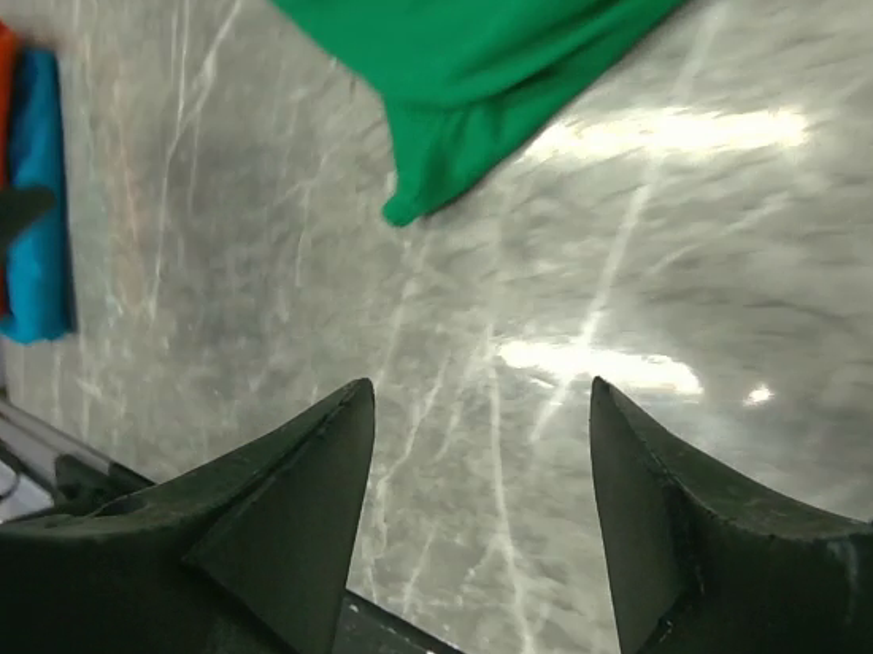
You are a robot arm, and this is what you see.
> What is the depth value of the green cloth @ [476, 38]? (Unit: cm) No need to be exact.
20
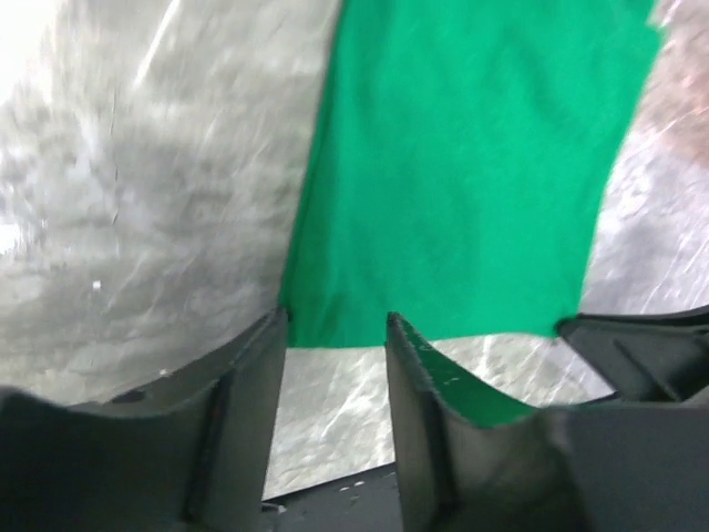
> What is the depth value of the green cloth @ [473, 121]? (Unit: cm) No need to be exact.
22
